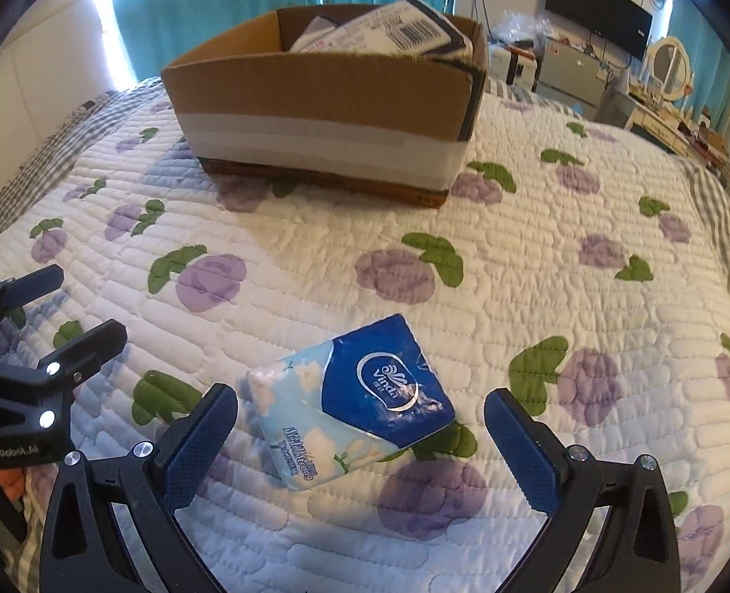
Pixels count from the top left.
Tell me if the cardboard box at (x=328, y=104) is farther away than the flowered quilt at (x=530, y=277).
no
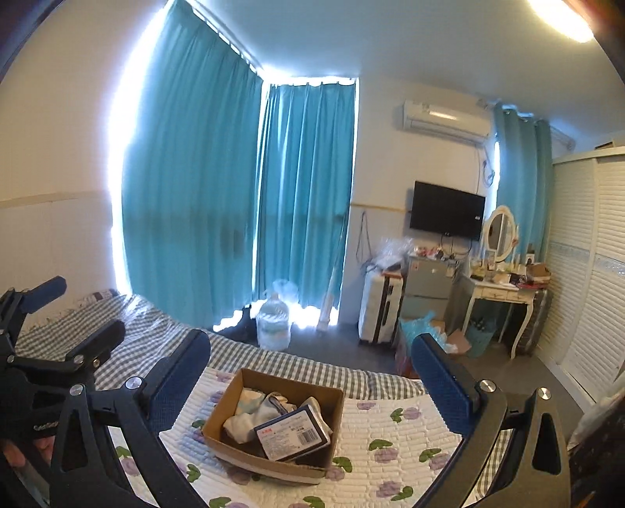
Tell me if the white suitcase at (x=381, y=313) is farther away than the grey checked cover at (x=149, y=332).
yes
